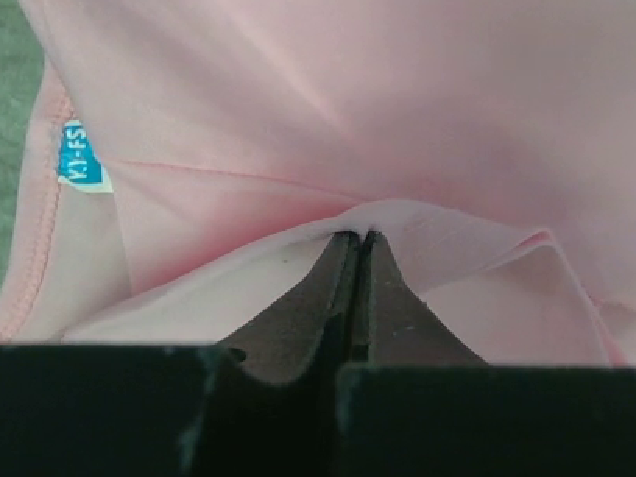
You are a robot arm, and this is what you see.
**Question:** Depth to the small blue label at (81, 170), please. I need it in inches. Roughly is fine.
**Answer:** 8 in

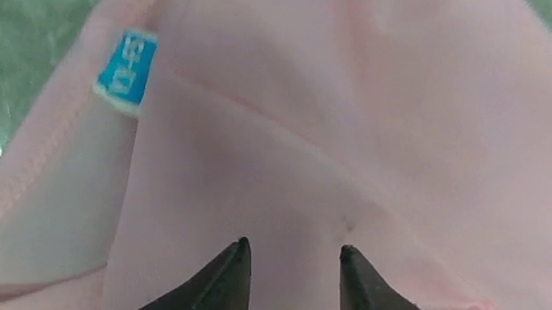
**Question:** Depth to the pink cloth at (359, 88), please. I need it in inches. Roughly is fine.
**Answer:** 7 in

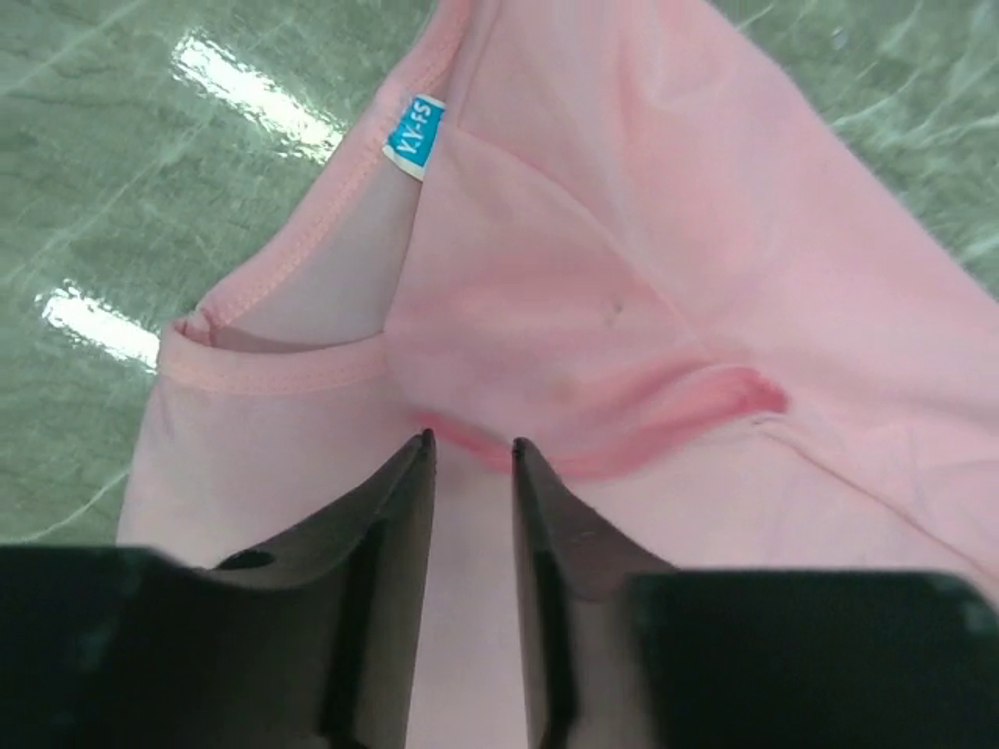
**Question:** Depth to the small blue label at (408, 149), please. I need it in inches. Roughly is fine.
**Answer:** 8 in

